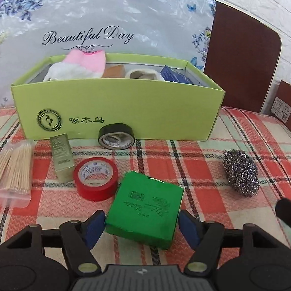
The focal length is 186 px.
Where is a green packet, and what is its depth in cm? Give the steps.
Pixel: (147, 208)
Opposite edges: (135, 241), (154, 178)
Size in pixels = sqrt((154 - 135)^2 + (241 - 178)^2) = 66 px
Actual size ≈ 5.6 cm
Depth = focal length * actual size / size in pixels = 186 * 5.6 / 66 = 15.8 cm
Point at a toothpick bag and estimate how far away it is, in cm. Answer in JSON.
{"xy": [10, 172], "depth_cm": 18.1}
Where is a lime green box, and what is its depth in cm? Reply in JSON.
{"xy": [116, 110], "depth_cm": 22.2}
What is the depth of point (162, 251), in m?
0.154
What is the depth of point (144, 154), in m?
0.239
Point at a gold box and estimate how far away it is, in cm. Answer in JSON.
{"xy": [61, 159], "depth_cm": 18.7}
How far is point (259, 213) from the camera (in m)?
0.196
